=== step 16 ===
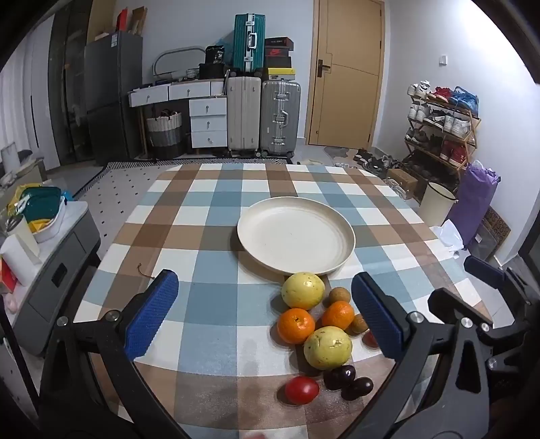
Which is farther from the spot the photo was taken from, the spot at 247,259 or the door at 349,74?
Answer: the door at 349,74
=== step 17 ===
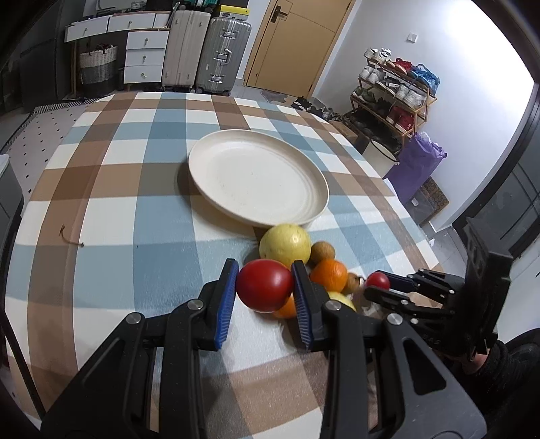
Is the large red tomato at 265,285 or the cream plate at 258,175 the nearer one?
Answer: the large red tomato
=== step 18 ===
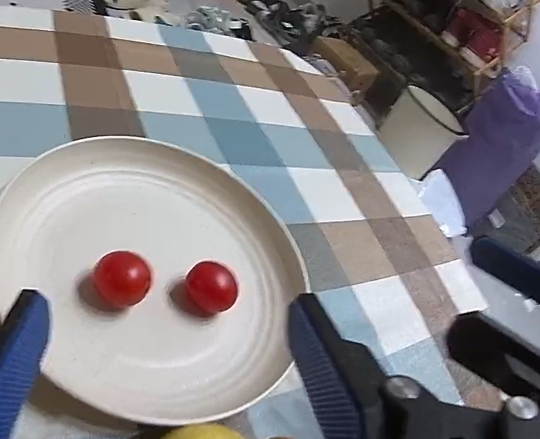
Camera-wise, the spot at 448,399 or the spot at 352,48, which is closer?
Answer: the spot at 448,399
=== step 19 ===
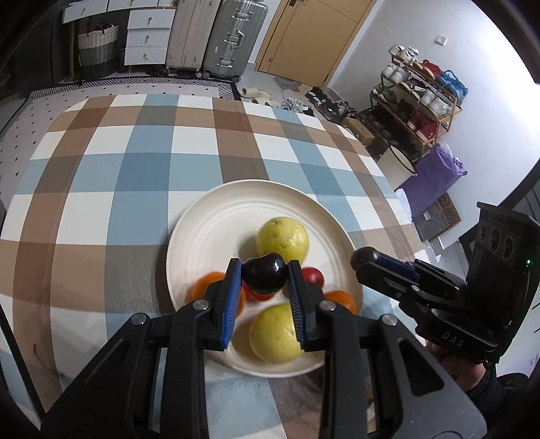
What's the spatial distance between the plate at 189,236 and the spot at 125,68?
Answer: 180 cm
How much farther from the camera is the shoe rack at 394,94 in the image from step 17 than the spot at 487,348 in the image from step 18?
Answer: 99 cm
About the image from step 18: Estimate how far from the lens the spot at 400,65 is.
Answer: 157 cm
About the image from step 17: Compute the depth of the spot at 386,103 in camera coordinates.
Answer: 132 cm
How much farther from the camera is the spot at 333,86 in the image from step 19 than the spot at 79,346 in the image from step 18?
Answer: 187 cm
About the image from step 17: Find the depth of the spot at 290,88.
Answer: 224 cm
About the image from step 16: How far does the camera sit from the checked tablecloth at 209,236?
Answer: 35 cm
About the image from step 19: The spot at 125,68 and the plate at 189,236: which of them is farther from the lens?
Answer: the spot at 125,68
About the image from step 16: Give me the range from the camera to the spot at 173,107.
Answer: 181 cm
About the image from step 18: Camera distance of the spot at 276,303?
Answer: 29 cm
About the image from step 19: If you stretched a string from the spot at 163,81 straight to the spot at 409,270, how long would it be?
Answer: 168 cm
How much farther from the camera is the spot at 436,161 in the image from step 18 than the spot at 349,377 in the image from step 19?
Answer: 135 cm
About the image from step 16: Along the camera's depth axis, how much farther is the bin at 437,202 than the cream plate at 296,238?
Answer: 63 cm
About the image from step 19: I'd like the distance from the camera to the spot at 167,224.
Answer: 19 cm
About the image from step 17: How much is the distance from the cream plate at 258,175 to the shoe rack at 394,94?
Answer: 151 cm
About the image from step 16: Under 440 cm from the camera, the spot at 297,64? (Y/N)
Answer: Y
